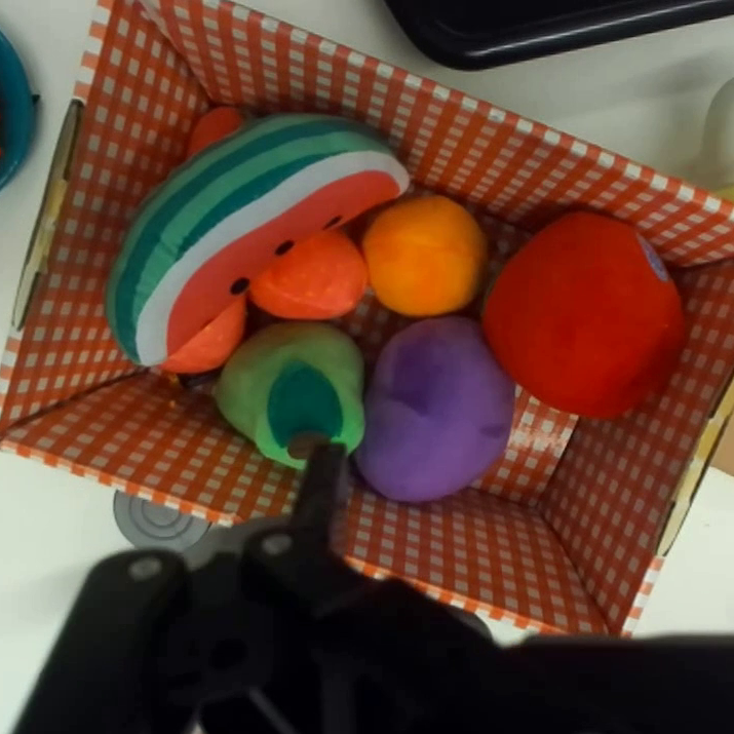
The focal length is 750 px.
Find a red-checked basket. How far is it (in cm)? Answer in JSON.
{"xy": [622, 514], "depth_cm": 31.7}
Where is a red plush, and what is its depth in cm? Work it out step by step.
Pixel: (585, 314)
Endpoints: (521, 247), (655, 393)
Size in the image = sqrt((655 - 521)^2 + (393 - 247)^2) = 198 px
Real size ≈ 7.9 cm
Distance = focal length * real size / size in the image = 750 * 7.9 / 198 = 29.9 cm
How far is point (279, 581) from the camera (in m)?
0.11
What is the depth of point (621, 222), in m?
0.31
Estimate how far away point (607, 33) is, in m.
0.33
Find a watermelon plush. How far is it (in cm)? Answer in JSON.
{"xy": [254, 226], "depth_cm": 26.4}
